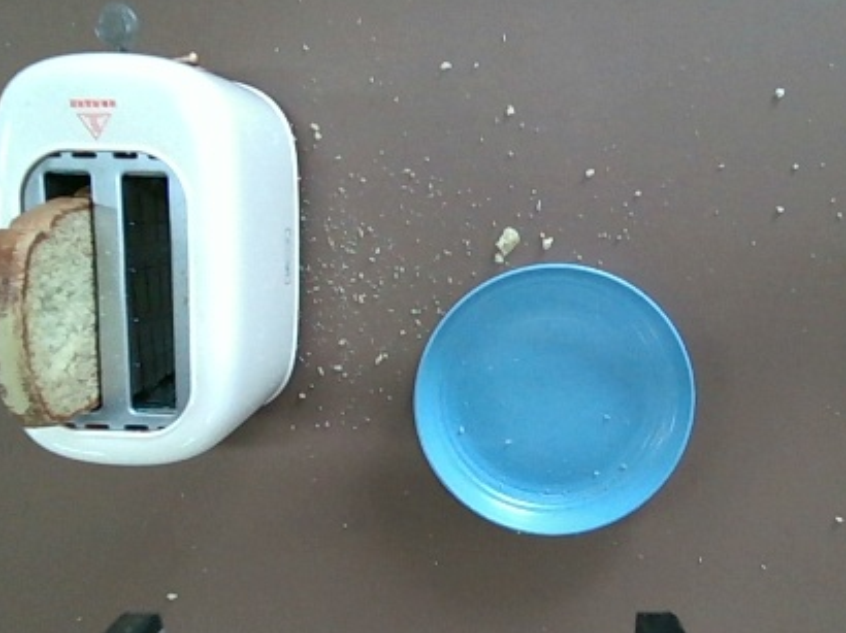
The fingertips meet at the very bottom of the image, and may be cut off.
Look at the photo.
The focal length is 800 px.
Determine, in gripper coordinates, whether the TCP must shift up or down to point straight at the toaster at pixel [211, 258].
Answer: up
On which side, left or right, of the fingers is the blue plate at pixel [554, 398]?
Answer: right
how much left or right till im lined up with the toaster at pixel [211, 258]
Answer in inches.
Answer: left: 4.6
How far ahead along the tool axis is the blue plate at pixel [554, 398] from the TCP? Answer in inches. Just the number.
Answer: 16.5
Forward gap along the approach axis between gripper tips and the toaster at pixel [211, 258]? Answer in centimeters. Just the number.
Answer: 26.0
